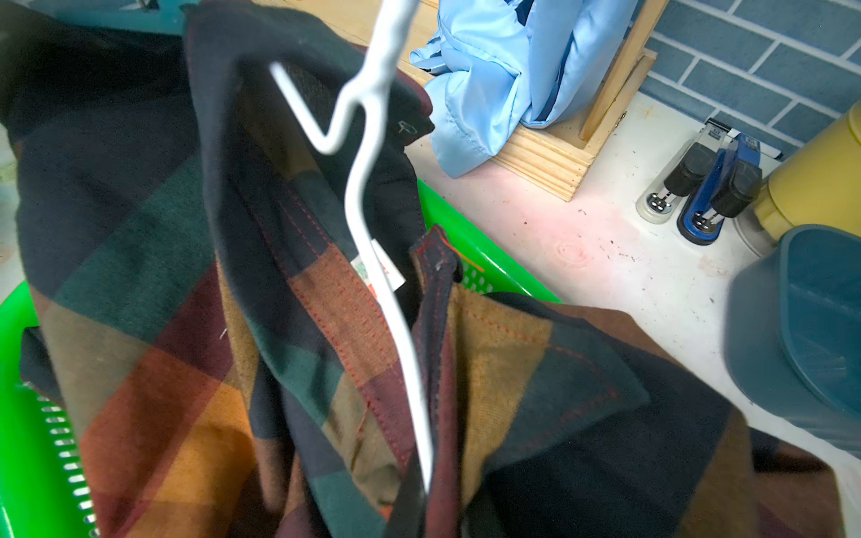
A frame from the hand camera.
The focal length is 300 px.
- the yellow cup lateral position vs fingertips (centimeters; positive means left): -33.8
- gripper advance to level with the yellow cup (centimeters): 23.4
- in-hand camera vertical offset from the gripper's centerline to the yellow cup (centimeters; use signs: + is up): 2.3
